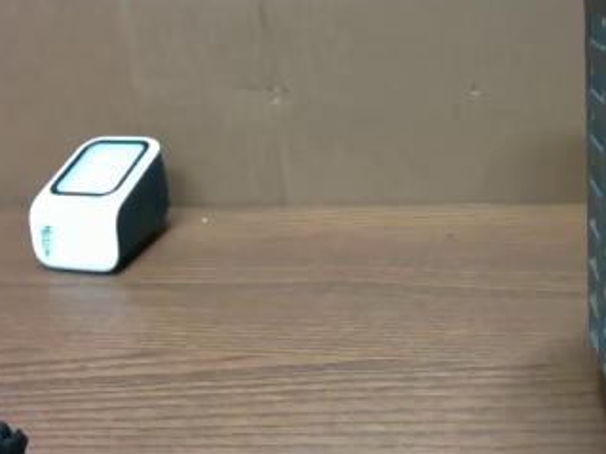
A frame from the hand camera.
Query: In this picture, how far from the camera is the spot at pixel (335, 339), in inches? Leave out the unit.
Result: 17.2
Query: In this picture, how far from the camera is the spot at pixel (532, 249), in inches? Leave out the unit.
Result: 20.5
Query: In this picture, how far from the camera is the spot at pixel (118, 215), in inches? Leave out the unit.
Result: 21.2
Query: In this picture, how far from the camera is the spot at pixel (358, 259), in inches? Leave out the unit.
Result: 21.2
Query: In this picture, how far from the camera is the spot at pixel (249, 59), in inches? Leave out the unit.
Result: 23.9
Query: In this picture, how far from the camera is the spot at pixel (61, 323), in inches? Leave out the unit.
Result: 19.3
